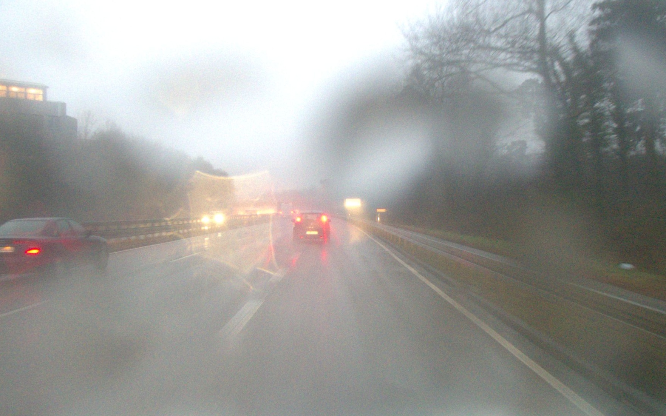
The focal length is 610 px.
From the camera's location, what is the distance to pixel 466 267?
1310 centimetres

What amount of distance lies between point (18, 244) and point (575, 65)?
29.0 meters

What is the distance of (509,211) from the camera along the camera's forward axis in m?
48.4

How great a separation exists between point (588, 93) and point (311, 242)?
17.1 meters

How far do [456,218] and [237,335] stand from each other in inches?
1553

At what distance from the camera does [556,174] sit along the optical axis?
3087 centimetres

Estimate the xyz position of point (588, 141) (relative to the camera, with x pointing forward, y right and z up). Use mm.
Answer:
(32099, 13545, 3360)

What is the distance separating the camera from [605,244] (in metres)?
20.8

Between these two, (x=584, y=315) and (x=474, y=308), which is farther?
(x=474, y=308)

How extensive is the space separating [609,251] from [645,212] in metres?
1.68

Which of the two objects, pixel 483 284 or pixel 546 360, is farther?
pixel 483 284

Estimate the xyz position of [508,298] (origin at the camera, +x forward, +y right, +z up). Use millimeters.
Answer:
(9830, 2839, -1404)

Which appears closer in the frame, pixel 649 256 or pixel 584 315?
pixel 584 315

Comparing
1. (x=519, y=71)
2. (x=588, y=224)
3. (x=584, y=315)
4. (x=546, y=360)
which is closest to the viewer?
(x=546, y=360)

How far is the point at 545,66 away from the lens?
101 ft

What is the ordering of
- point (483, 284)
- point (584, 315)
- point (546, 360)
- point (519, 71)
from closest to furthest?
point (546, 360), point (584, 315), point (483, 284), point (519, 71)

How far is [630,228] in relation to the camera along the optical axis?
1888 cm

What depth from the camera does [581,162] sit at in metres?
35.2

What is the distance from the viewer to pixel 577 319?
815 centimetres

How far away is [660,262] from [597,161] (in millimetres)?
16093

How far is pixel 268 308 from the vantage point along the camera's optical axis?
948 centimetres

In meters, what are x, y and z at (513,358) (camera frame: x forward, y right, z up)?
(6.50, 1.93, -1.54)

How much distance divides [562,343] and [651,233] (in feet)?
43.5
